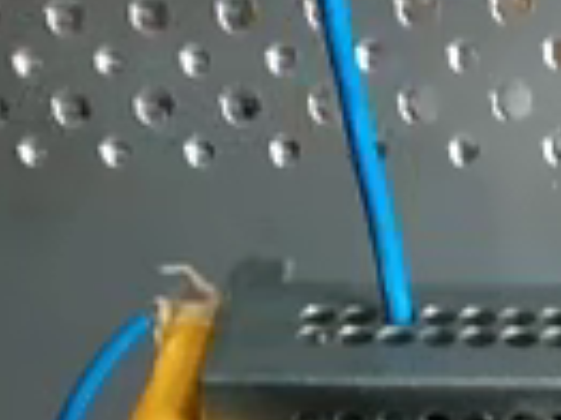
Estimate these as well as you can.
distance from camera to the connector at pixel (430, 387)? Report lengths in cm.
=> Somewhere near 11.4 cm.
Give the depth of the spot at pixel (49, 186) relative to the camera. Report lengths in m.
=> About 0.301 m.
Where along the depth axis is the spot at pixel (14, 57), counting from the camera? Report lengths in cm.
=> 30.1 cm from the camera.
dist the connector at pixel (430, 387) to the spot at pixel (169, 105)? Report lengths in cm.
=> Straight line: 18.7 cm.
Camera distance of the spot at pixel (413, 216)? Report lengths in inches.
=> Maybe 10.8 in.
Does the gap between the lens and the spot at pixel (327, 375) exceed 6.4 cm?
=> Yes
